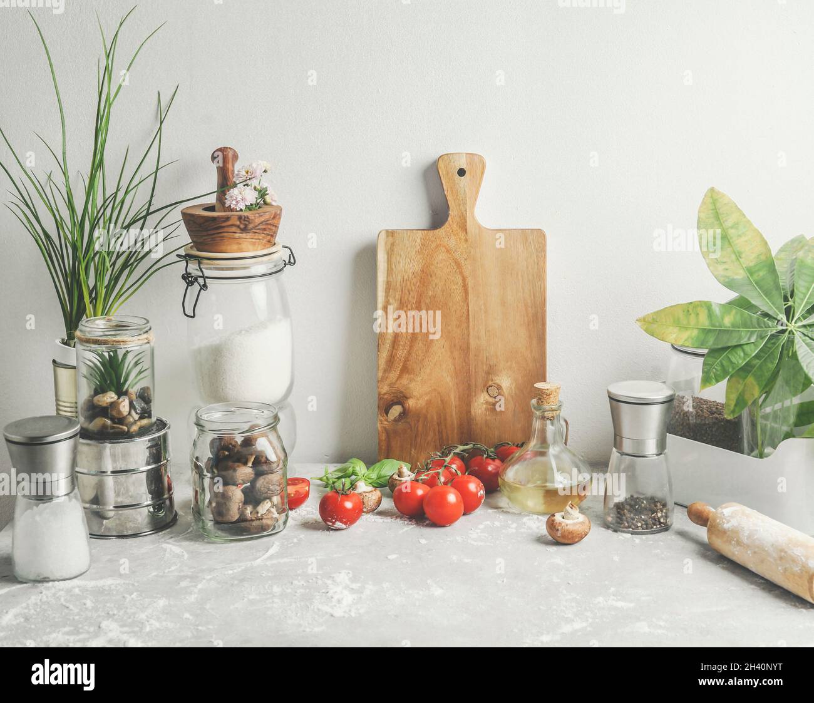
who is bigger, the glass jar with flour at (240, 330) or the glass oil bottle at (545, 461)? -> glass jar with flour
What is the longest measurement of the metal clamp lid on jar at (228, 270) in m? -> 0.107
How long is the pepper grinder at (639, 459) in reality in m? -> 0.137
Find the true width of the glass jar with mushrooms at (238, 472). (Unit: m) -> 0.082
Length of the glass jar with mushrooms at (238, 472) in m? -> 0.119
open gripper how much for the metal sifter tin at (127, 484) in m? -> 0.088
Along the viewing direction, how far away is the glass jar with mushrooms at (238, 472) in m? -> 1.104
What's the distance from my viewpoint to the metal clamp lid on jar at (228, 270) in m? -> 1.180
